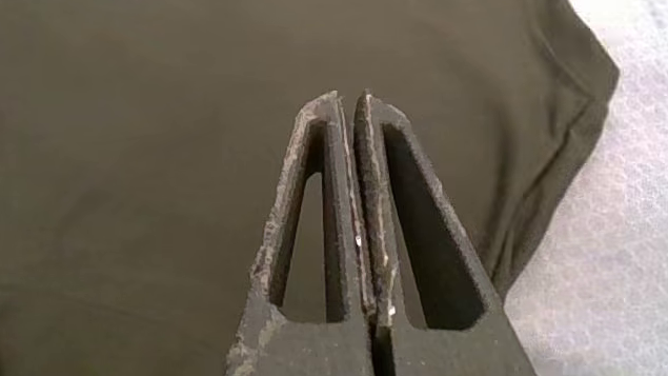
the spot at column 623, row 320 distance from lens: 26.4 centimetres
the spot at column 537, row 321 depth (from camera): 26.0 centimetres
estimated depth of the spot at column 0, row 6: 26.0 centimetres
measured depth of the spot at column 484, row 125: 26.9 centimetres
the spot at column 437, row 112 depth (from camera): 26.8 centimetres
